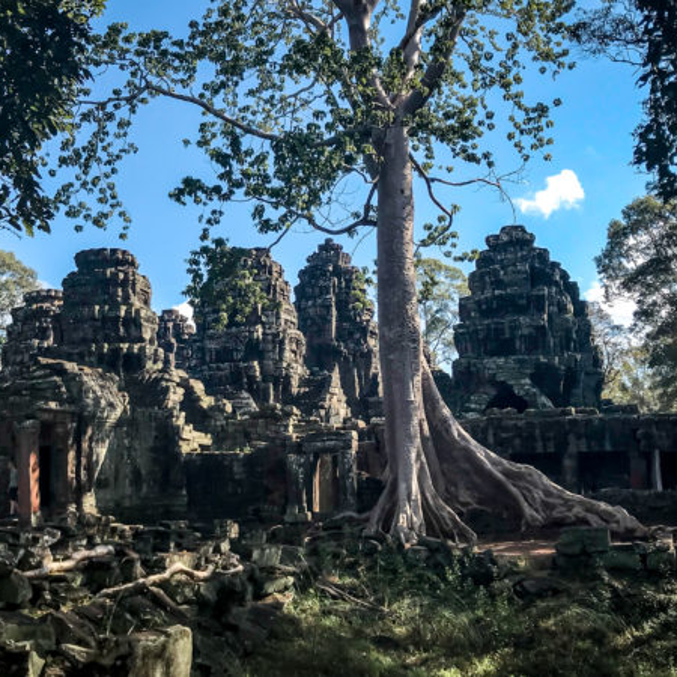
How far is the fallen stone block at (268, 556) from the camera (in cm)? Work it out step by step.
Opposite edges: (251, 555), (281, 555)
Actual size: about 36.8 cm
Apparent size = 281 - 251 = 30 px
Focal length: about 840 px
Depth = focal length * actual size / apparent size = 840 * 36.8 / 30 = 1030.4 cm
